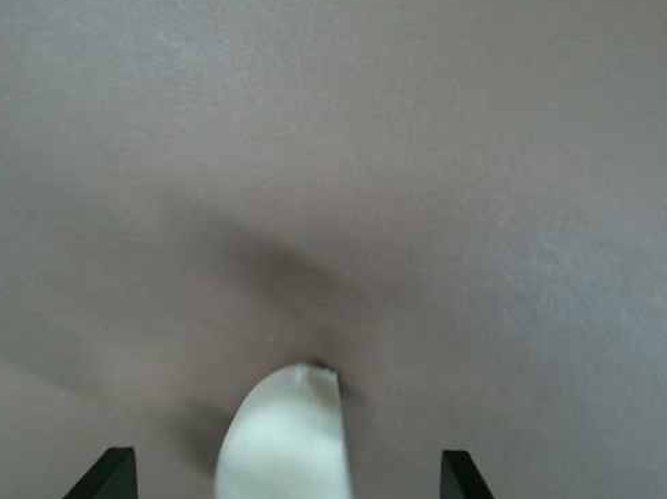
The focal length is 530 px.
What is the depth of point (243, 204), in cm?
17.8
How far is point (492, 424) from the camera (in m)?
0.200
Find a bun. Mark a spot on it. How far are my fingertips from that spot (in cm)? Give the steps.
Where the fingertips would meet: pixel (287, 482), depth ≈ 16.4 cm
Bun: pixel (287, 475), depth ≈ 16.2 cm
Forward = object depth − fingertip depth = 16.2 − 16.4 = -0.2 cm
Right of the fingertips ≈ 0.0 cm
Down from the fingertips ≈ -0.3 cm
Total distance = √(forward² + right² + down²) = √((-0.2)² + 0.0² + (-0.3)²) = 0.4 cm
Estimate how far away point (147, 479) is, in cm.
20.2
